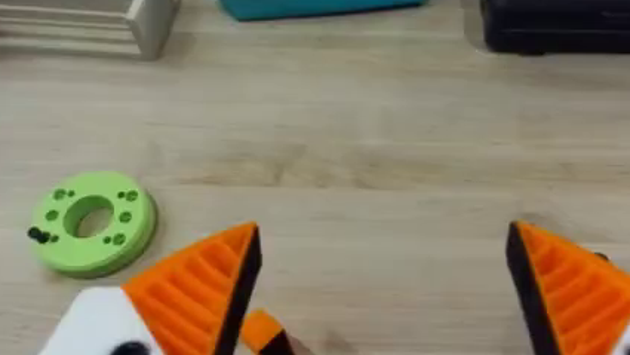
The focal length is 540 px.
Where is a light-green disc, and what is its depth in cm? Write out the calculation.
Pixel: (94, 256)
Edges: (31, 225), (154, 225)
Size in pixels = 154 − 31 = 123 px
Actual size ≈ 9.1 cm
Depth = focal length × actual size / size in pixels = 540 × 9.1 / 123 = 40.0 cm
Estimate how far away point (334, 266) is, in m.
0.427
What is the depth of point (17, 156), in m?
0.474
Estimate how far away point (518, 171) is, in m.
0.474
